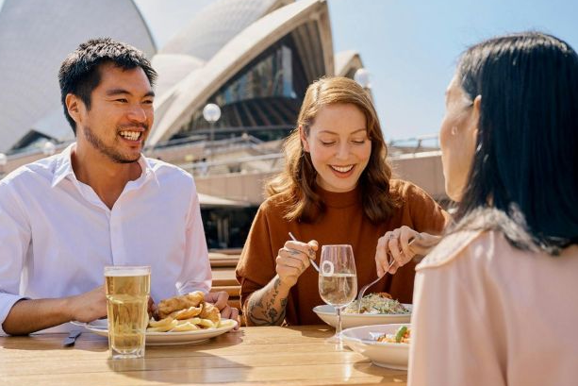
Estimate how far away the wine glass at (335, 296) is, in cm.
173.1
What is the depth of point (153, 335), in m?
1.739
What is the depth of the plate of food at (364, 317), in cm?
189.1
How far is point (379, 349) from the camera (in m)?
1.457
